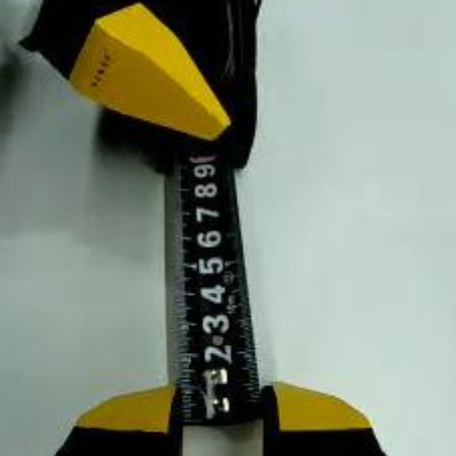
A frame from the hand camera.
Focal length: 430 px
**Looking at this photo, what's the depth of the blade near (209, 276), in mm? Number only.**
132

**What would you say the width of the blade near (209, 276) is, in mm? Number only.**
24

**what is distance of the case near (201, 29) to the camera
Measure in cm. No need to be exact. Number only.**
14

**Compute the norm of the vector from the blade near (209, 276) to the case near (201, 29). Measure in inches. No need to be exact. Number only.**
3

